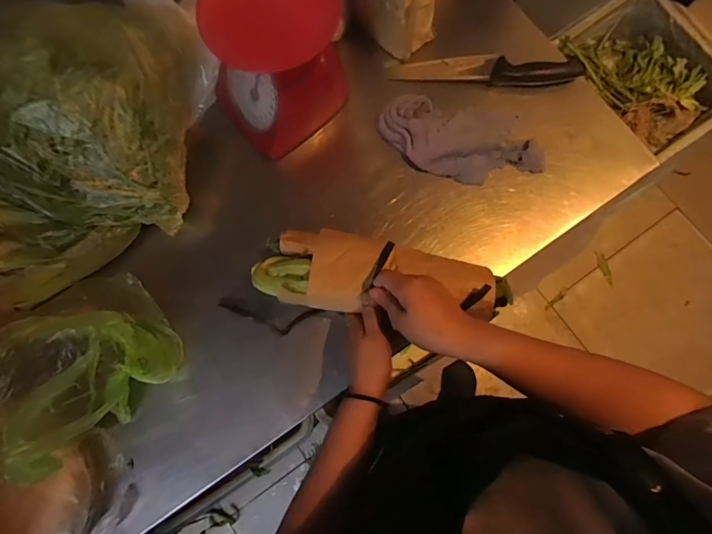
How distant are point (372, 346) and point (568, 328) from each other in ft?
3.79

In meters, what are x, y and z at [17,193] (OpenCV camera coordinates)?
(-0.394, -0.085, 0.493)

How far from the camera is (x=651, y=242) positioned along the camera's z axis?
139.0 centimetres

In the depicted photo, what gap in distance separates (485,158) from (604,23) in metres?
0.70

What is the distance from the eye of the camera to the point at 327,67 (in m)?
0.56

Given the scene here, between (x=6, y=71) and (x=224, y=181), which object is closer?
(x=6, y=71)

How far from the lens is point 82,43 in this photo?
0.46 metres

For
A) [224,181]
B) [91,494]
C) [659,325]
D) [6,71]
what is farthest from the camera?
[659,325]

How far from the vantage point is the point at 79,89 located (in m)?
0.46

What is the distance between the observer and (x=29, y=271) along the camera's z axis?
54.4 cm

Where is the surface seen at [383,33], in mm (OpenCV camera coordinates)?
(44, -353, 612)

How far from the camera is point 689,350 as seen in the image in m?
1.31

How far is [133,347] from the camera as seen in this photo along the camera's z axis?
20.76 inches

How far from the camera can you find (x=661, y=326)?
1339 millimetres

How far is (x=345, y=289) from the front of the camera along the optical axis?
1.562ft

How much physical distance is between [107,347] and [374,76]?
59.9cm

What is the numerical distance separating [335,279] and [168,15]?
400 mm

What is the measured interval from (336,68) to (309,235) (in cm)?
25.8

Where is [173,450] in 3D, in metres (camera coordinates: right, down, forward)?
(-0.241, 0.245, 0.543)

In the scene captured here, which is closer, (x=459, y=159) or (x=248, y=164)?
(x=459, y=159)

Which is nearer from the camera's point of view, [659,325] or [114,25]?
[114,25]

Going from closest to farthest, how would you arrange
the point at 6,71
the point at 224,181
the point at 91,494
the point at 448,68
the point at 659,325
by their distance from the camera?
1. the point at 6,71
2. the point at 91,494
3. the point at 448,68
4. the point at 224,181
5. the point at 659,325

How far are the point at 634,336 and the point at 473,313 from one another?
4.104ft
